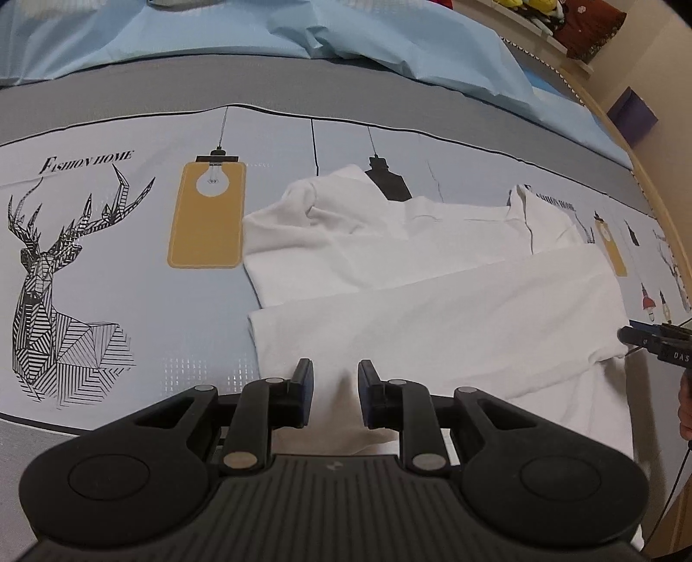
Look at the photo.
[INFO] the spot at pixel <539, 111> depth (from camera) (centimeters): 48
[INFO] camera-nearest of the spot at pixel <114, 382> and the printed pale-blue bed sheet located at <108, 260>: spot at pixel <114, 382>
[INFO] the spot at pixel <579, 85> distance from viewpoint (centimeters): 83
